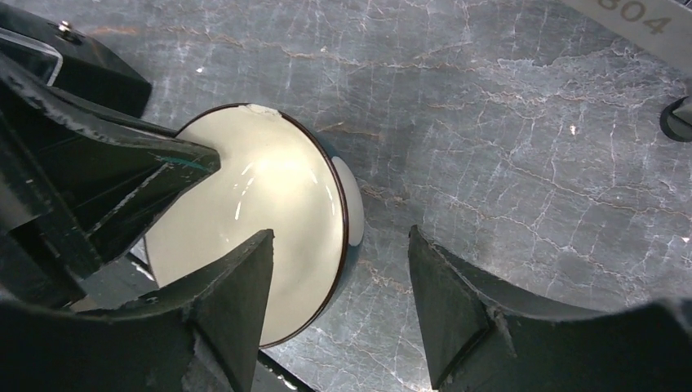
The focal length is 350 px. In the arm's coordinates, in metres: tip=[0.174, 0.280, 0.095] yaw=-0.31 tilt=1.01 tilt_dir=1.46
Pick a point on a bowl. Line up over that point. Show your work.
Bowl: at (281, 188)
Spot straight below the gripper: (340, 236)
Gap right in the picture ≈ -0.045 m
Gap up in the picture ≈ 0.026 m
Picture right, in the arm's axes = (cos(yaw), sin(yaw)) = (cos(-0.31), sin(-0.31)) = (0.952, -0.305)
Picture up, in the arm's axes = (-sin(yaw), cos(yaw)) = (0.305, 0.952)
Move = gap right * picture right + gap up * picture up = -0.045 * (0.952, -0.305) + 0.026 * (0.305, 0.952) = (-0.035, 0.038) m
Goal = tip + move = (0.174, 0.280) + (-0.035, 0.038) = (0.139, 0.318) m
Distance to move = sqrt((-0.035)^2 + 0.038^2) = 0.052 m
Lined up before moving (within 0.02 m)? 0.052 >= 0.02, so no
